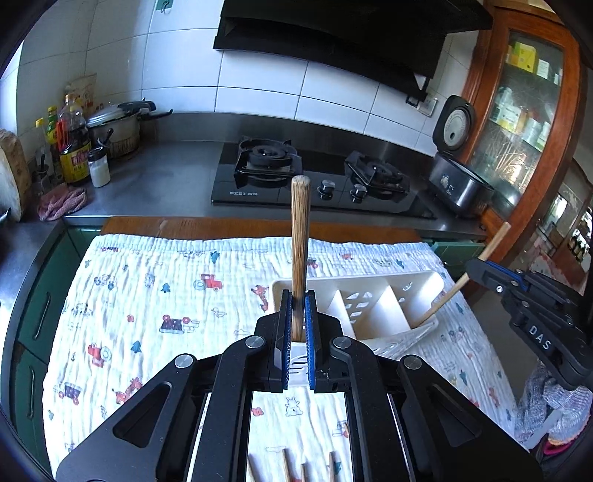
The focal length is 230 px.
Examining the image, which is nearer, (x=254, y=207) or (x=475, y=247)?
(x=254, y=207)

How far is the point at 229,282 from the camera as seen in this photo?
340 millimetres

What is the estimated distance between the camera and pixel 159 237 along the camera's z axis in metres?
0.376

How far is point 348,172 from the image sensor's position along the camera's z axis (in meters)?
0.839

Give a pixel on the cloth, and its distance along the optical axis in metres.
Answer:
(148, 296), 0.282 metres

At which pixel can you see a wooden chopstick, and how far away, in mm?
(299,252), 102 mm

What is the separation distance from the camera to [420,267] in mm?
467

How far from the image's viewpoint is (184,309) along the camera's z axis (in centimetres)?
28.6

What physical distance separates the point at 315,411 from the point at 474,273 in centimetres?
22.8

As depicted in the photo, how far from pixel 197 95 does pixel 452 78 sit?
123.2 centimetres

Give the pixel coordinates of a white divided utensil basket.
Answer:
[374,296]

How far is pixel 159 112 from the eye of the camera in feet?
2.102

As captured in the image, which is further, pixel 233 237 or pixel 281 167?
pixel 281 167

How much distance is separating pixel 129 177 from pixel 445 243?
1070 millimetres

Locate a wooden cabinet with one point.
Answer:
[526,111]

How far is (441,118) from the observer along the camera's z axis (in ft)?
2.510

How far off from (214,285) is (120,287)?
16.2 centimetres

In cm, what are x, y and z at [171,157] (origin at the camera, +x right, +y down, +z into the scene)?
(-43.8, -28.1, 65.6)

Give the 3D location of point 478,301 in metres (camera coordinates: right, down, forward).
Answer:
(1.123, 0.389, 1.069)

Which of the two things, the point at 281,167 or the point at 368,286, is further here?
the point at 281,167

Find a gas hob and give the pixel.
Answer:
[318, 178]

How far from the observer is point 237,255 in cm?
38.6
